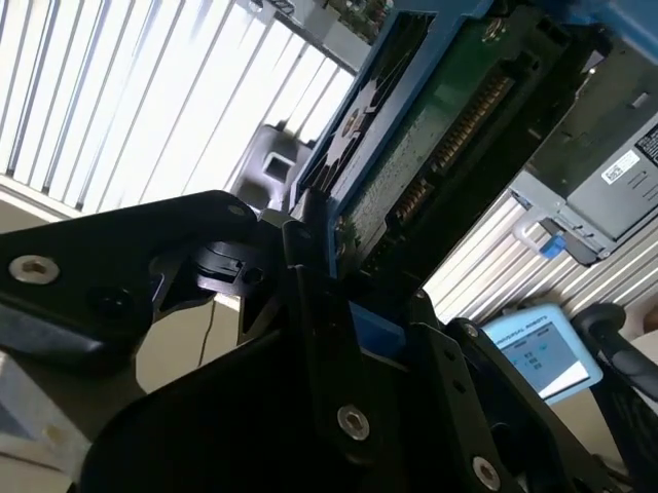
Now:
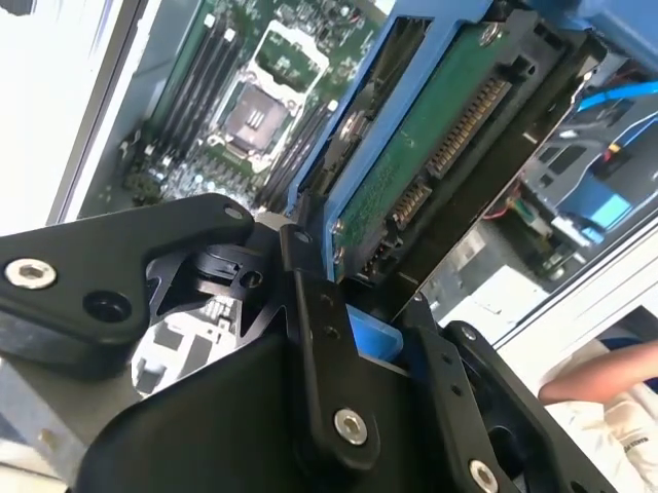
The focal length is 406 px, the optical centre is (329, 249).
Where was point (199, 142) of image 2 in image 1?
out of view
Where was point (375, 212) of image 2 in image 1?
moved
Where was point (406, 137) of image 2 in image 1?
moved
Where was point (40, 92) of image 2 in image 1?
out of view
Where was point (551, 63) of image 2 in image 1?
moved
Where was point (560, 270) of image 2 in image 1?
out of view
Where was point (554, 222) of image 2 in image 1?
out of view
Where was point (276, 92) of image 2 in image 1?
out of view
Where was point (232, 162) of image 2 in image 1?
out of view
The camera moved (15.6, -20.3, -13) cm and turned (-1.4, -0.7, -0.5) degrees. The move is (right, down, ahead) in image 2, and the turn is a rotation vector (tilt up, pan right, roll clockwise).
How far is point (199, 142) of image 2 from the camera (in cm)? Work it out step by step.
Match in image 1: out of view, so can't triangulate
Estimated depth ≈ 44.3 cm
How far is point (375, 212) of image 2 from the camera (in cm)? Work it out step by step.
Match in image 1: it moved, so can't triangulate
Estimated depth ≈ 11.1 cm
